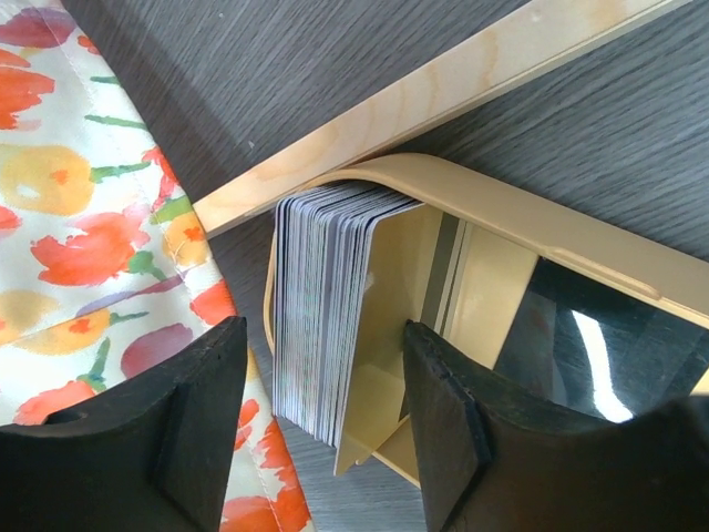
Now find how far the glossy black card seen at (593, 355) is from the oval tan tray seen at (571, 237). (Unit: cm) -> 5.4 centimeters
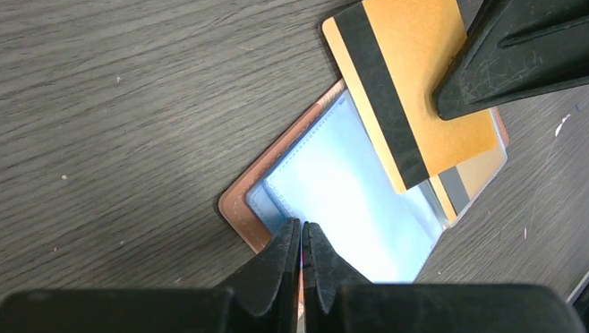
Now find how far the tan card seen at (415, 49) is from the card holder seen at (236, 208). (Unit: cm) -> 9.9 centimeters
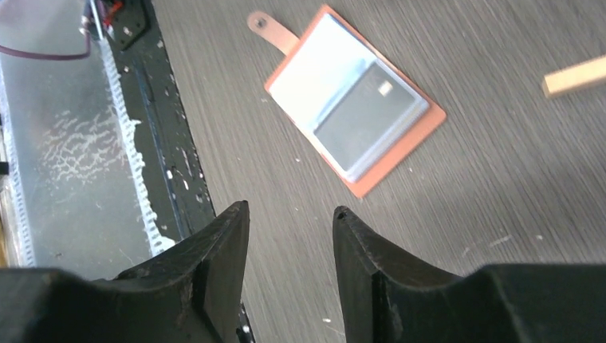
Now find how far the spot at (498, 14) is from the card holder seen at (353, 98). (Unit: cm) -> 12.7 centimeters
